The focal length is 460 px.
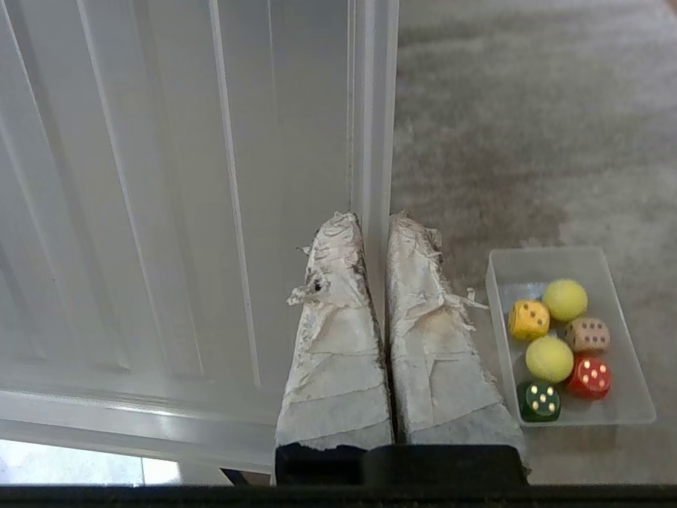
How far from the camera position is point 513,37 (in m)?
1.083

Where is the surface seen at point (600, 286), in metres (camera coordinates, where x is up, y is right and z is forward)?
(-0.049, 0.401, 0.700)

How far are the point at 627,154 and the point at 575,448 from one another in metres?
0.581

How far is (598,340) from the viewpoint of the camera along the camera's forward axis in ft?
2.194

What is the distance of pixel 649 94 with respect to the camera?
971 millimetres

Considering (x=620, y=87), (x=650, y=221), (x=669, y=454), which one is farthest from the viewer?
(x=620, y=87)

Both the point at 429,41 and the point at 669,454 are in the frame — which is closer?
the point at 669,454

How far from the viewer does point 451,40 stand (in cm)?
109.2

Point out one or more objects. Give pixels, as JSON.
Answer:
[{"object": "flat ribbed translucent lid", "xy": [125, 212]}, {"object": "clear box", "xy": [543, 264]}]

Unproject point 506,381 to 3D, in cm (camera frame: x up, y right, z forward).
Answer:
(-18.7, 24.7, 67.1)

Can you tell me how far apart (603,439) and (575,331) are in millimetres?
157

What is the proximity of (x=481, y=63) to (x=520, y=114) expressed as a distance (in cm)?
17.6

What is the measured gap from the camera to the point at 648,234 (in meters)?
0.813

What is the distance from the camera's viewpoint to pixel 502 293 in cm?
73.7

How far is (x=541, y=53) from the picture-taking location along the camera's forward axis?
1.050 metres

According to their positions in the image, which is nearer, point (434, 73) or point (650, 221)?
point (650, 221)

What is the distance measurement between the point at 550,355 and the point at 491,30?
81.5 centimetres

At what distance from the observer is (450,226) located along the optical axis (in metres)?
0.845
